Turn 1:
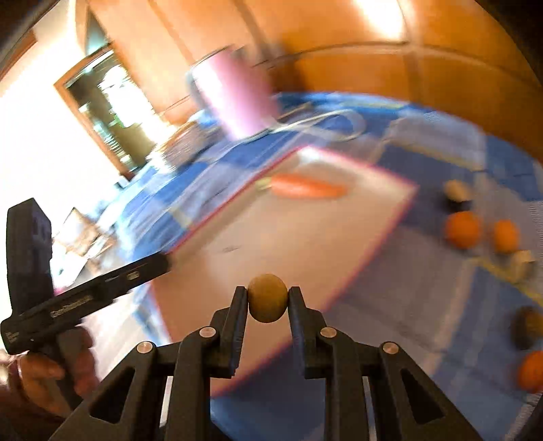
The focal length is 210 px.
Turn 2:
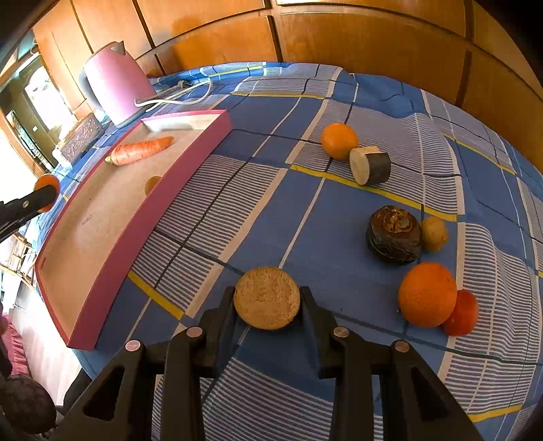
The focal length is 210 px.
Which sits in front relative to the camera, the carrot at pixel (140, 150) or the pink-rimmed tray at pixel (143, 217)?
The pink-rimmed tray
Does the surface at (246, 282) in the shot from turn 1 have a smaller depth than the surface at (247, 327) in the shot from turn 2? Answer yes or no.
No
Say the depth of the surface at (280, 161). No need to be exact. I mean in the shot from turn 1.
29 centimetres
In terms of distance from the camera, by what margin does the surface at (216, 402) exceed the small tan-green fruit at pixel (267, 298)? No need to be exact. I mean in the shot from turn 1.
5 centimetres
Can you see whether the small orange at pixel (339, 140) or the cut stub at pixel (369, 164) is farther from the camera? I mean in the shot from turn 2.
The small orange
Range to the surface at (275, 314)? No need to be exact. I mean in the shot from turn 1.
11 centimetres
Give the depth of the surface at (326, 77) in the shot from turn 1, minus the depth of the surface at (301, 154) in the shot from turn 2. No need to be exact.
19 centimetres
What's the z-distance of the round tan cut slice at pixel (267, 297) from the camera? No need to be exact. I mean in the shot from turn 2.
10 centimetres
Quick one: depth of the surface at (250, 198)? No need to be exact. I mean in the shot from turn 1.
30 centimetres
